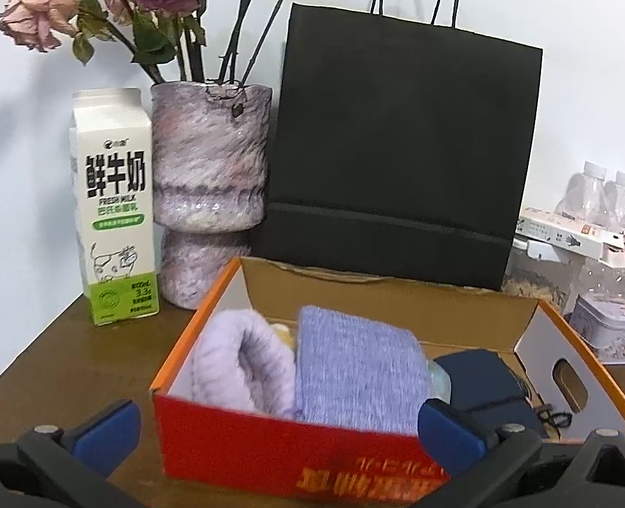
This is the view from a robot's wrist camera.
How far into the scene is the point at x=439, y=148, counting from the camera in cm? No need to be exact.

40 centimetres.

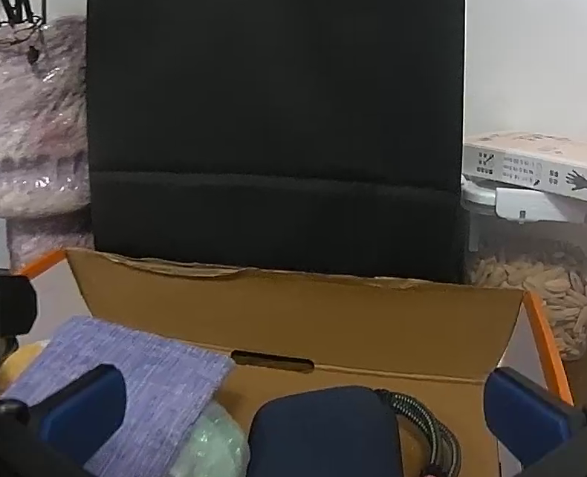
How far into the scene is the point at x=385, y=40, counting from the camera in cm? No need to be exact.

30 centimetres.

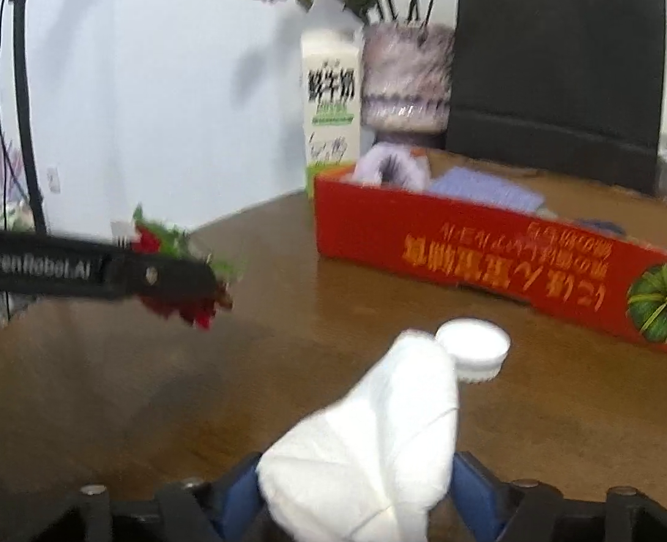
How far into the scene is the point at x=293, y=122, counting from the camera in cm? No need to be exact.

78 centimetres.

